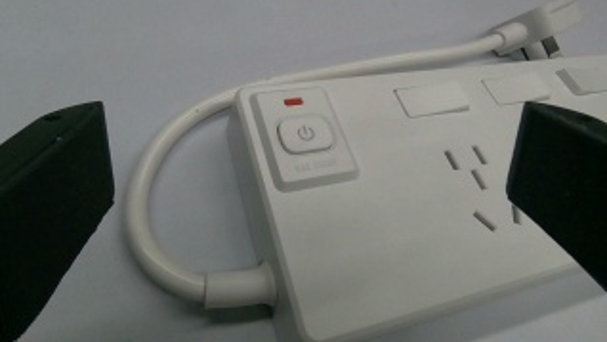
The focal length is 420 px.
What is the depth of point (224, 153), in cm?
16.8
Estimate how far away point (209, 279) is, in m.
0.128
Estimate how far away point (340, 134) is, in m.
0.146
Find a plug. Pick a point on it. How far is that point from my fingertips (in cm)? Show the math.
Where the fingertips would meet: pixel (319, 120), depth ~ 11.2 cm
Plug: pixel (550, 20), depth ~ 20.2 cm
Forward = object depth - fingertip depth = 20.2 - 11.2 = 9.0 cm
Right of the fingertips ~ 12.2 cm
Down from the fingertips ~ -4.8 cm
Straight-line distance = sqrt(forward**2 + right**2 + down**2) = sqrt(9.0**2 + 12.2**2 + (-4.8)**2) = 15.9 cm
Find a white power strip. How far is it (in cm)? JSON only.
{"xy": [394, 235], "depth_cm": 12.9}
